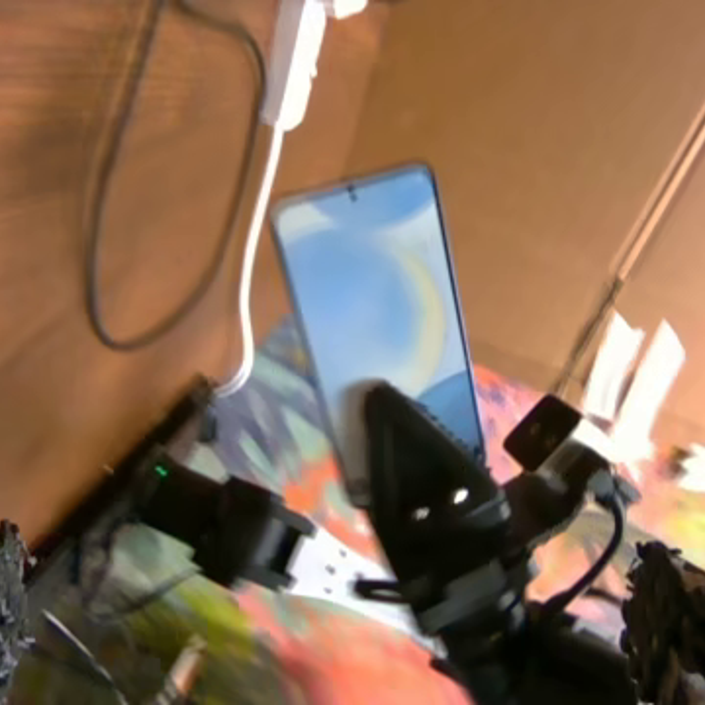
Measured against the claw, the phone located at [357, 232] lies right.
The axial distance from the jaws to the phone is 213 mm.
